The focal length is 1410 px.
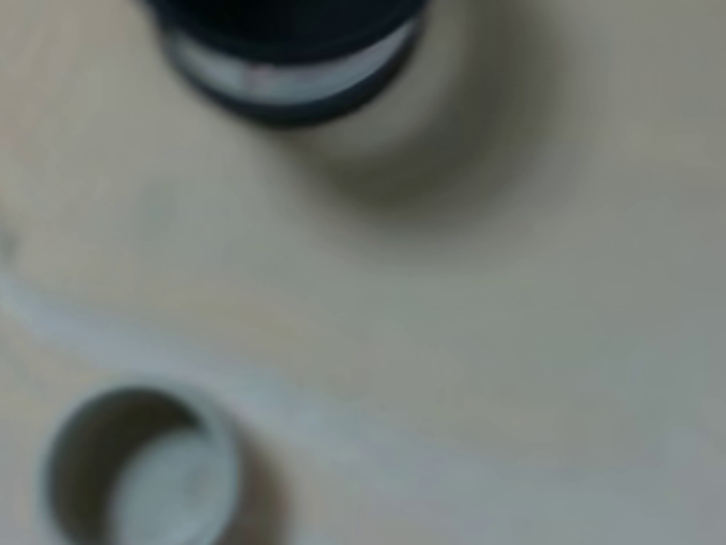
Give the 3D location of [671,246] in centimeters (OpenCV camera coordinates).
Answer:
(9.4, -0.8, 43.0)

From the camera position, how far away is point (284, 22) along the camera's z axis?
1.376ft

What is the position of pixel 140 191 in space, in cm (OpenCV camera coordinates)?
(-6.6, -2.4, 42.3)

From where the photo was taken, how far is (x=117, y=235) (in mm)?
421

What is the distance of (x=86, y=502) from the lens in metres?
0.410

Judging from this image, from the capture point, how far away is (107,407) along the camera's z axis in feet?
1.326

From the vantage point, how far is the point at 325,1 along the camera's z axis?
42.0 cm

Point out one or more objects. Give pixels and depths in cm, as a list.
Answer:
- cup (140, 490): 41.5 cm

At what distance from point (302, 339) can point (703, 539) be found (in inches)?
5.35

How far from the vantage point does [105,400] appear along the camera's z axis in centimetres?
40.0

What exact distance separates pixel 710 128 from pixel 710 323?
0.196ft

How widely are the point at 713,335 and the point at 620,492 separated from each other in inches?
2.20

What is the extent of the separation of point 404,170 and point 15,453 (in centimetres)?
14.2

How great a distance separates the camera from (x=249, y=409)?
16.52 inches

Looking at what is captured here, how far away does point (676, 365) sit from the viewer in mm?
428
